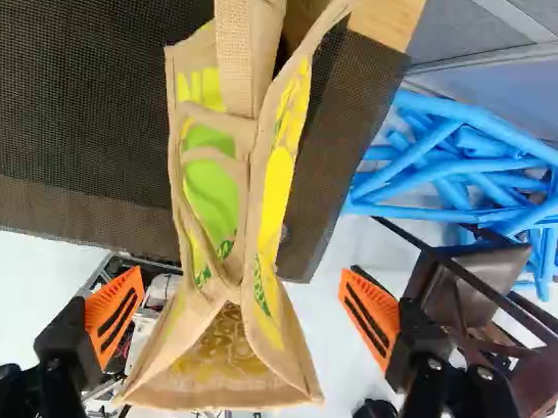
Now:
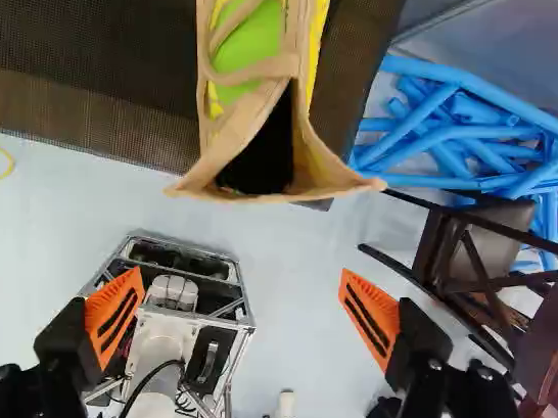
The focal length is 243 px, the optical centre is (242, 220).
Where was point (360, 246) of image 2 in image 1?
[352, 267]
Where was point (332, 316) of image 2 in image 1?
[323, 329]
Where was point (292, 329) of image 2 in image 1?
hidden
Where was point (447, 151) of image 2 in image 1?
[447, 184]
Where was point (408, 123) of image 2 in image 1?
[410, 155]
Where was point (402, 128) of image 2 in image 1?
[403, 160]
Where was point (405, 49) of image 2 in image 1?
[410, 81]
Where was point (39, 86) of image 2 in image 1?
[17, 184]
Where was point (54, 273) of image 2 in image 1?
[56, 289]
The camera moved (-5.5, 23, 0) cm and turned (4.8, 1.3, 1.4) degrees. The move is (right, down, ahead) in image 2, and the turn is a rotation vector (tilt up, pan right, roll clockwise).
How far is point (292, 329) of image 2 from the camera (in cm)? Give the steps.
Match in image 1: hidden, so can't triangulate
Depth ≈ 154.8 cm
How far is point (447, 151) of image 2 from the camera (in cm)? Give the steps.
Match in image 1: (447, 184)
Lens distortion: small
With the camera's turn undone = (447, 184) rotated by (-4.8, -1.3, -1.4) degrees = (435, 200)
Shift in y = 200 − 151 = 49 px
Pixels from centre = 200 − 220 = -20 px
Depth = (focal length × move down − pixels from centre × move ahead) ÷ shift = (243 × 23 − (-20) × 0) ÷ 49 = (5589 − 0) ÷ 49 = 5589 ÷ 49 = 114.1 cm
